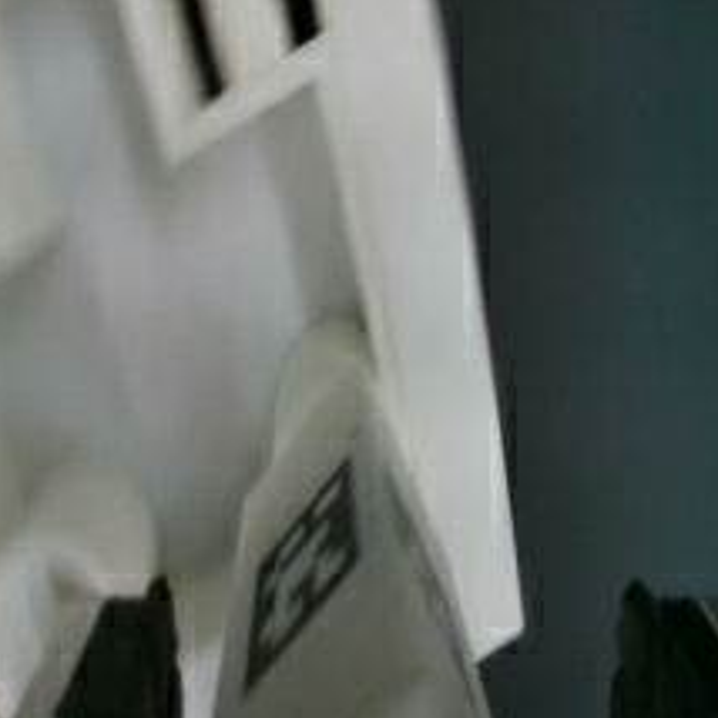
distance camera the surface at (x=135, y=555)
A) 13.5 cm B) 6.5 cm
A)
Give the depth of the surface at (x=276, y=491) relative to the camera.
A) 10.6 cm B) 7.2 cm
A)
Guess how far the surface at (x=585, y=702) is from the lens.
A) 31.3 cm B) 17.6 cm
B)
